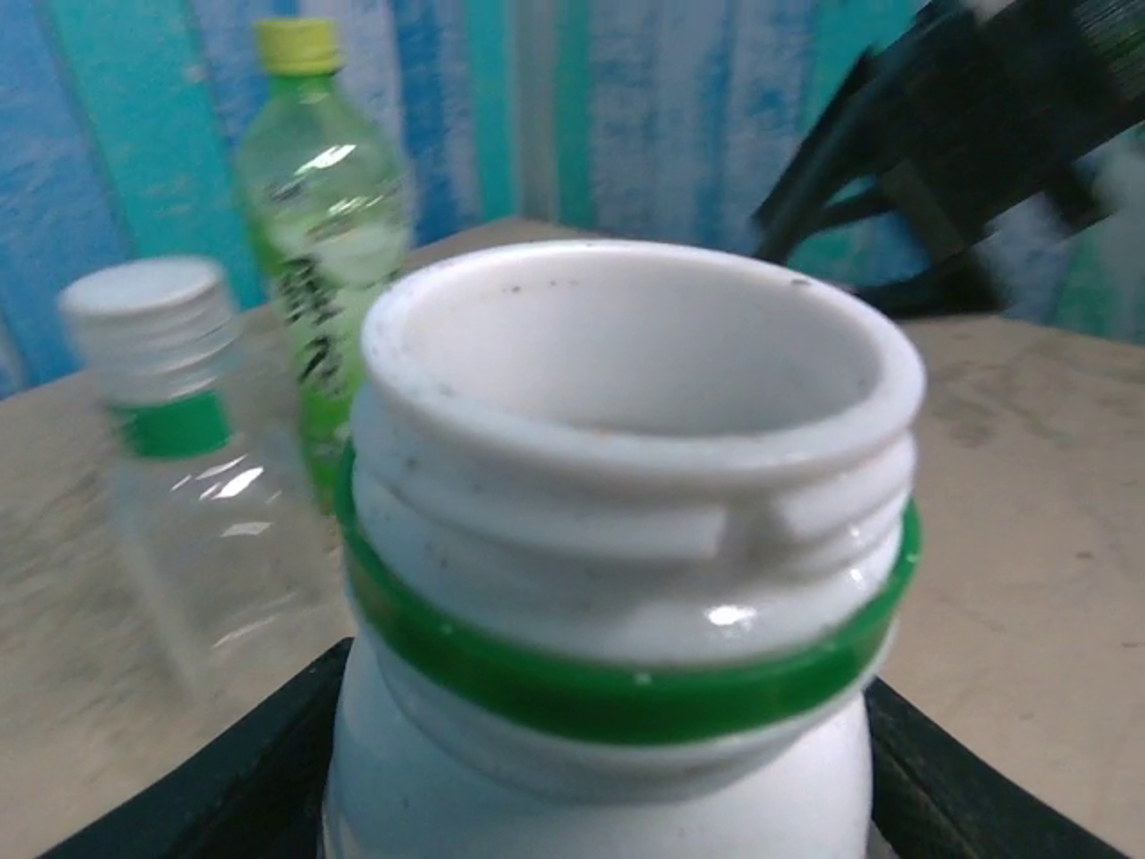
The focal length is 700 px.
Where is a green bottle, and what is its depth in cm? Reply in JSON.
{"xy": [319, 170], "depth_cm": 26.9}
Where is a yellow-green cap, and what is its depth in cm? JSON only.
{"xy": [296, 45], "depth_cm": 25.6}
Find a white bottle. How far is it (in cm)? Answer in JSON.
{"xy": [212, 509], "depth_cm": 20.4}
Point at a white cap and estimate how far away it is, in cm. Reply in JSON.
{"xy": [152, 323], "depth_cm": 17.8}
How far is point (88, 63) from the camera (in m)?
0.464
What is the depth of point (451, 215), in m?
0.772
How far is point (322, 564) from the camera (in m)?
0.327
